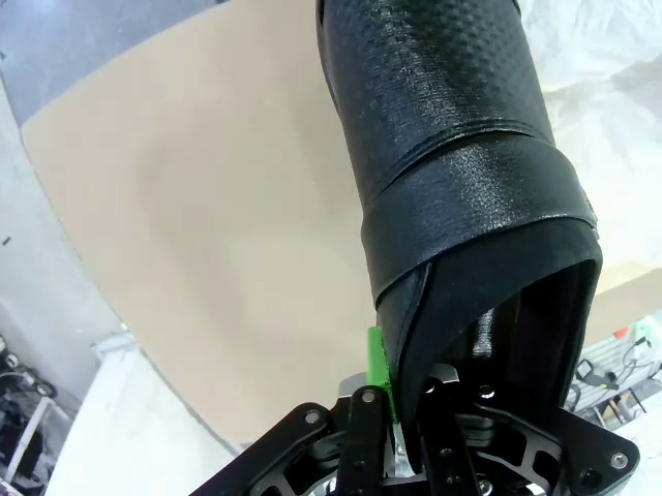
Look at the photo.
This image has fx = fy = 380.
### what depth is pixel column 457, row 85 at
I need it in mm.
Close to 88 millimetres.

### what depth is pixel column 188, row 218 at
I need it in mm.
Close to 383 millimetres.

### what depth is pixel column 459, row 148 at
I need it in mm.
Close to 86 millimetres.

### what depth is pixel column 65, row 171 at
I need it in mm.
Close to 340 millimetres.

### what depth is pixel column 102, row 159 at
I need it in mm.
Close to 340 millimetres.

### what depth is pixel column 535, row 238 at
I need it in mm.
Close to 77 millimetres.

